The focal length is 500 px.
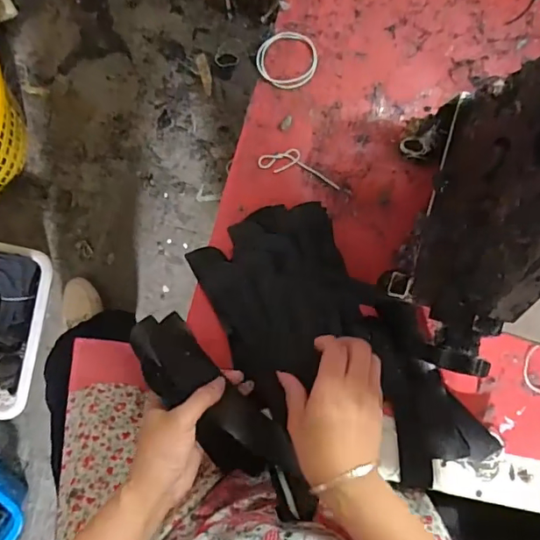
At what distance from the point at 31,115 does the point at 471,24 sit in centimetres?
100.3

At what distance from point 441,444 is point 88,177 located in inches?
38.31

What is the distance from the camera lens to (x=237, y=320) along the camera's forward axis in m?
0.485

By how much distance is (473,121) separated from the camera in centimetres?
41.0

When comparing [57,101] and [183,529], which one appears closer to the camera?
[183,529]

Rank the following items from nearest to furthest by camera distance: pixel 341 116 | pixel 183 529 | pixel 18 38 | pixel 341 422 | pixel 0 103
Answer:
pixel 341 422, pixel 183 529, pixel 341 116, pixel 0 103, pixel 18 38

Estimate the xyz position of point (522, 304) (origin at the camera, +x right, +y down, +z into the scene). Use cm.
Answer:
(15.4, 2.1, 30.6)

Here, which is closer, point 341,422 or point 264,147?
point 341,422

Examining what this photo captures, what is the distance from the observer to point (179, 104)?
117.6cm

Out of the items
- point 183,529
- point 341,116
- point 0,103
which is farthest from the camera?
point 0,103

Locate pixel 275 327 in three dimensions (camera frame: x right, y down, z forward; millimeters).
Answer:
(5, 54, 470)

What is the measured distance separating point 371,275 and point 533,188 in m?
0.212

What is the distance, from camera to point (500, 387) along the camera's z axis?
50.7cm

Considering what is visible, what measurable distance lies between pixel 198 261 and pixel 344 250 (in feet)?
0.479

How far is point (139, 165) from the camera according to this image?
1.169 metres

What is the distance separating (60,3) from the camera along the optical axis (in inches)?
45.93

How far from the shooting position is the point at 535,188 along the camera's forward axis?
305 mm

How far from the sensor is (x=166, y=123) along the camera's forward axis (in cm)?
117.7

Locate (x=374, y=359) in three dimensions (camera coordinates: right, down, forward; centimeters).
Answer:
(9.1, 7.8, 43.6)

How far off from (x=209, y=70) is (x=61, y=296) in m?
0.628

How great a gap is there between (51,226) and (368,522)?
1.041 metres

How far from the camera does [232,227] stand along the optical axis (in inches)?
19.26

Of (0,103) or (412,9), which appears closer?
(412,9)
